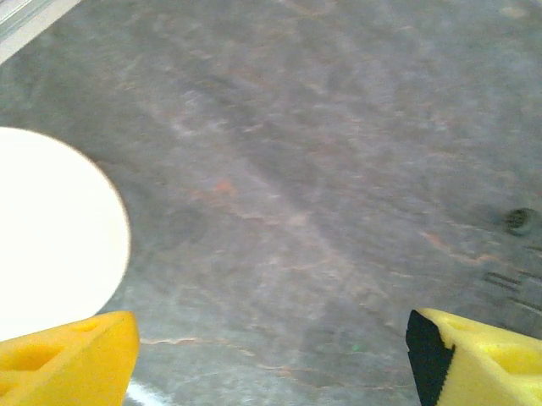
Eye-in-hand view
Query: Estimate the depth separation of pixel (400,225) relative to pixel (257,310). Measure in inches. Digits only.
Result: 1.9
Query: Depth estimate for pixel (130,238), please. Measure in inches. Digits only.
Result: 10.3
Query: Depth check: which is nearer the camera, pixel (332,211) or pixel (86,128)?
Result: pixel (86,128)
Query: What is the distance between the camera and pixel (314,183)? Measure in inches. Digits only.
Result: 12.3
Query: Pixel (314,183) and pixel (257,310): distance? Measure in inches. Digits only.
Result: 5.0
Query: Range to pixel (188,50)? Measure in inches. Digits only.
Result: 10.5
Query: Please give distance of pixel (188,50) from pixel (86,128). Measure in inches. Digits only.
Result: 3.9
